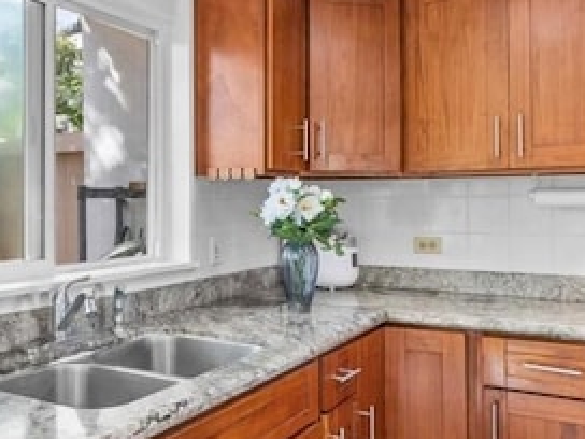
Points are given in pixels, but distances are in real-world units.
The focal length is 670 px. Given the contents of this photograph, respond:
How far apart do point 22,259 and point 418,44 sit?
6.02ft

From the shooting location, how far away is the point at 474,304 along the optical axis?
2805 mm

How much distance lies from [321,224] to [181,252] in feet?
1.77

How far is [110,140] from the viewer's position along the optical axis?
239cm

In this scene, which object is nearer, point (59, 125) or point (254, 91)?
point (59, 125)

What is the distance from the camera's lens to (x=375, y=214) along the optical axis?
3.27 metres

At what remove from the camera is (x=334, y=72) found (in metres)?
2.81

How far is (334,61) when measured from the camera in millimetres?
2808

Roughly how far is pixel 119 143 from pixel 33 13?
2.01 ft

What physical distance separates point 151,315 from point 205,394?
964mm

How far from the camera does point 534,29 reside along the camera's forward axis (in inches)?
107

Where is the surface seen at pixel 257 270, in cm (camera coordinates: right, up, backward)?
(-17, -23, -298)

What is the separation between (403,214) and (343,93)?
707 mm

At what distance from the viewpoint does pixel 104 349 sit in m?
1.80

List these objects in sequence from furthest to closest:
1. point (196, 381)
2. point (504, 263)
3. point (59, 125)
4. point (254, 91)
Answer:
point (504, 263), point (254, 91), point (59, 125), point (196, 381)

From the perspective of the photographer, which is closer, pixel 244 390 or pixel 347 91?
pixel 244 390

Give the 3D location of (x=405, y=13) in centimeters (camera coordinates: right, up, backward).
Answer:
(44, 85, -292)

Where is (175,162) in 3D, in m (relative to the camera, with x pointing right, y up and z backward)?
(-0.47, 0.22, -2.58)

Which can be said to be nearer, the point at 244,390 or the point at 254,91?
the point at 244,390

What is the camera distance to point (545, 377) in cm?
236

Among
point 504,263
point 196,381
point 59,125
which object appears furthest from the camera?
point 504,263

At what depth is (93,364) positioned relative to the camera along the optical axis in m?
1.68

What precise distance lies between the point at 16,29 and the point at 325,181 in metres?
1.71
